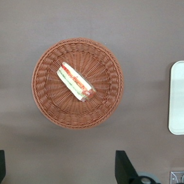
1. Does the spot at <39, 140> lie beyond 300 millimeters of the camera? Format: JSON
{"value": true}
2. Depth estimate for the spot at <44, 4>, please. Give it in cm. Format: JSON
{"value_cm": 57.3}
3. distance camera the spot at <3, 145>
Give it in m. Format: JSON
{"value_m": 0.638}
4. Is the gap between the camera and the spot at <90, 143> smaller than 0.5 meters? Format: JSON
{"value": false}
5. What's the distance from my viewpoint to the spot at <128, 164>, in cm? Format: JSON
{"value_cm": 12.4}
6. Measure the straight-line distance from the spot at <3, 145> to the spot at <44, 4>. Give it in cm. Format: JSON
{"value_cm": 49.7}
